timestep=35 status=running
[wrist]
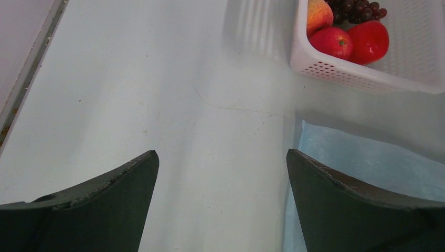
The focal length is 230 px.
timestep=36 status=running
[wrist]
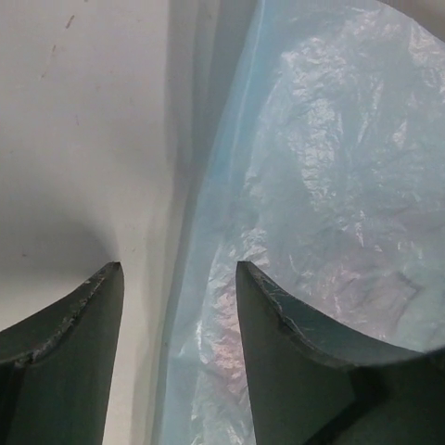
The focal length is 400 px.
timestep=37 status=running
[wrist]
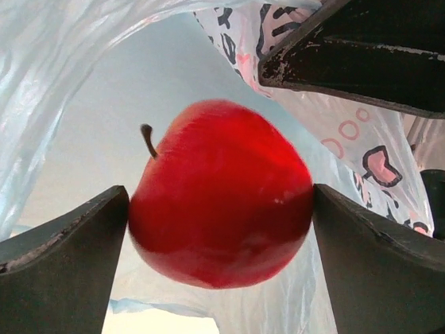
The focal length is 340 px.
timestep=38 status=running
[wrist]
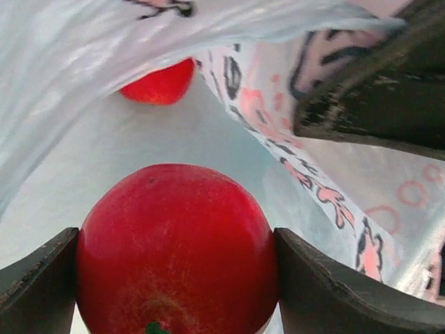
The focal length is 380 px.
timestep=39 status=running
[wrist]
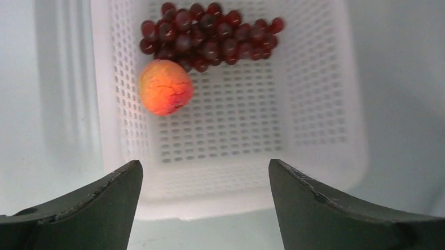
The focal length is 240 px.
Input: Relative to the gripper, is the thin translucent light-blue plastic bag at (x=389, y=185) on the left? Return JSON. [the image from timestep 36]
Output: {"value": false}
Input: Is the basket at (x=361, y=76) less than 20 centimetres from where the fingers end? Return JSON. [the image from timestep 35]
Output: {"value": false}
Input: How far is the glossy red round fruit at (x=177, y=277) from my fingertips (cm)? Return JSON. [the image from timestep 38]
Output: {"value_cm": 4.1}
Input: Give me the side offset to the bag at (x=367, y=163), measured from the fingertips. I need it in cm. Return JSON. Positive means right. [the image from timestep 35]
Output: {"right_cm": 26.1}
